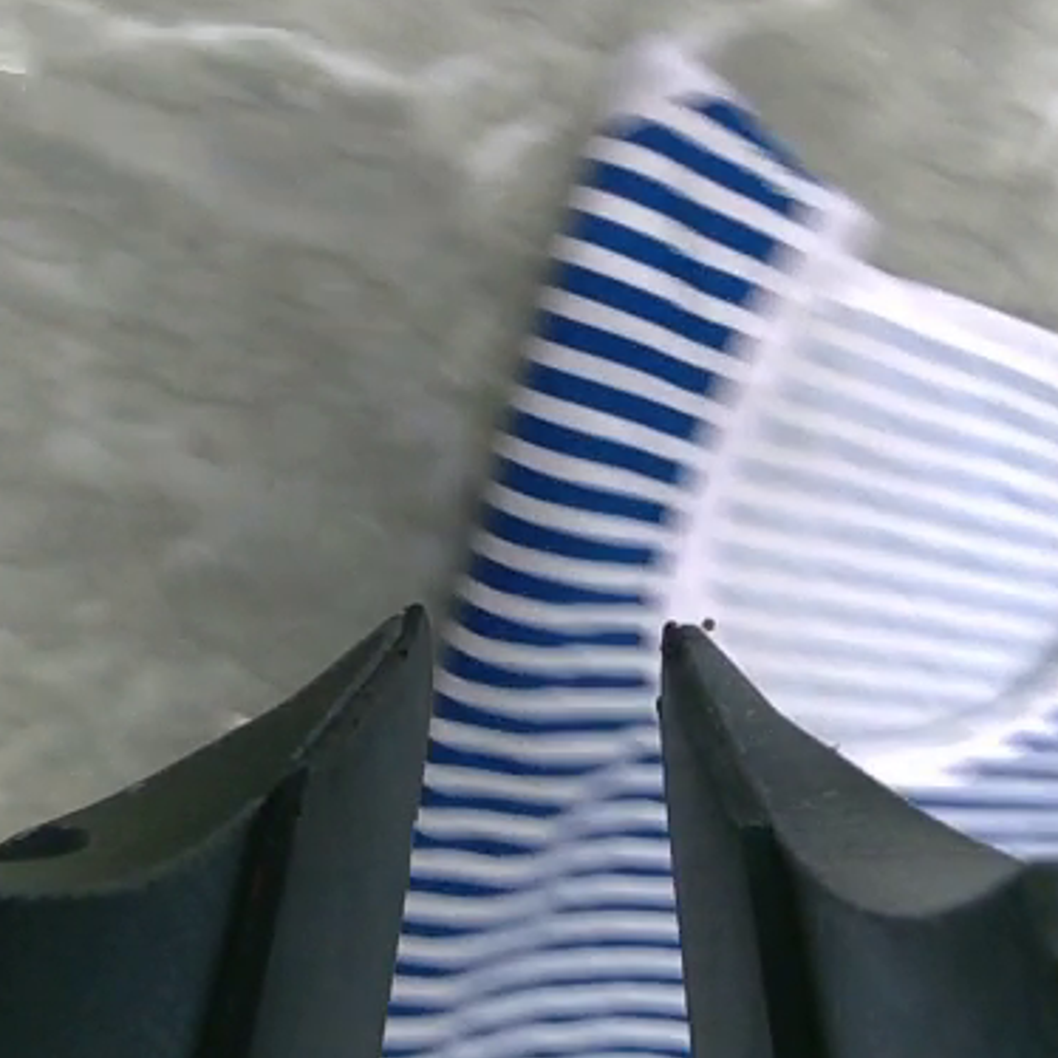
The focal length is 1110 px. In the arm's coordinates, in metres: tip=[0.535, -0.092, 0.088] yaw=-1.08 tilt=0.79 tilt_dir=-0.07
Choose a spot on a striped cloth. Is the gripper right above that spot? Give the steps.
Striped cloth: at (946, 519)
Spot straight below the gripper: (385, 525)
Error right in the picture ≈ 0.141 m
Error up in the picture ≈ -0.013 m
Picture right, in the arm's axes = (cos(yaw), sin(yaw)) = (cos(-1.08), sin(-1.08)) = (0.471, -0.882)
Picture up, in the arm's axes = (-sin(yaw), cos(yaw)) = (0.882, 0.471)
Move = error right * picture right + error up * picture up = 0.141 * (0.471, -0.882) + (-0.013) * (0.882, 0.471) = (0.055, -0.130) m
Target = tip + move = (0.535, -0.092) + (0.055, -0.130) = (0.590, -0.222) m
Distance to move = sqrt(0.055^2 + (-0.130)^2) = 0.141 m
Lined up (within 0.02 m)? 0.141 >= 0.02, so no
